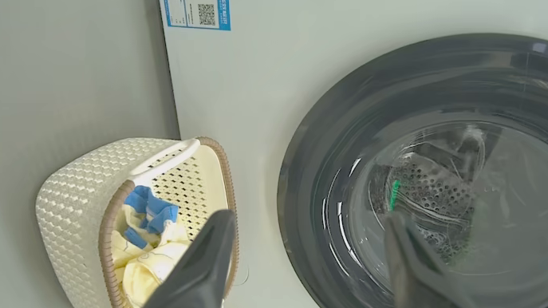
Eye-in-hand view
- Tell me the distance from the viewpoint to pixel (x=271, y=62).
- approx. 48.9 centimeters
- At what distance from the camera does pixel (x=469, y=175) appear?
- approx. 48.2 centimeters
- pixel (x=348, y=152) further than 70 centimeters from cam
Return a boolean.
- false
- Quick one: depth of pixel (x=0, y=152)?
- approx. 44.8 centimeters
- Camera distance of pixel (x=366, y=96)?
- approx. 43.3 centimeters
